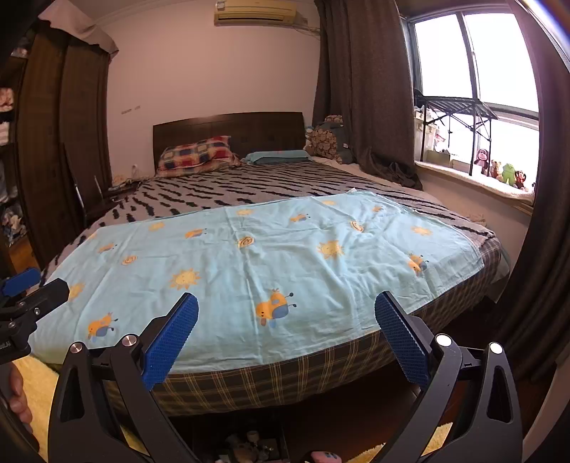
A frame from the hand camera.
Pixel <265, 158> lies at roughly 170 cm from the camera.
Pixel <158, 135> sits 164 cm from the camera.
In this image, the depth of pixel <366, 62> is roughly 114 cm.
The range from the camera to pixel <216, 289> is 34 cm.
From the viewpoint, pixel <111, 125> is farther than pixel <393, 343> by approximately 138 cm.
